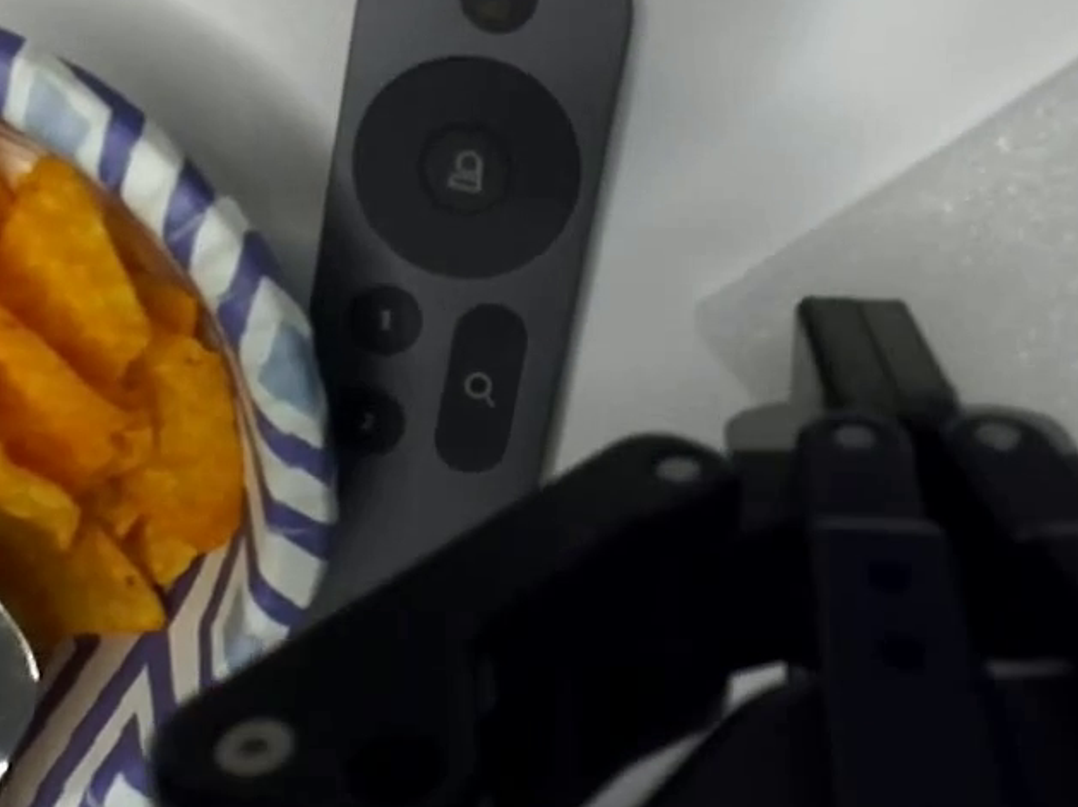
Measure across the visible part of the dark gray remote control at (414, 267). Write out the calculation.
Real size ≈ 4.6 cm
Opposite edges: (319, 252), (576, 295)
Size in pixels = √((576 − 319)² + (295 − 252)²) = 261 px
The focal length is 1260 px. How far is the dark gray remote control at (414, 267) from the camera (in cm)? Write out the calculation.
Distance = focal length × real size / size in pixels = 1260 × 4.6 / 261 = 22.2 cm
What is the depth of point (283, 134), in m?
0.222
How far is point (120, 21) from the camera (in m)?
0.216
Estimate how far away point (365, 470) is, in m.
0.233
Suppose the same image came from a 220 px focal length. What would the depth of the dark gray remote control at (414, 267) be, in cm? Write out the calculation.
Distance = focal length × real size / size in pixels = 220 × 4.6 / 261 = 3.9 cm
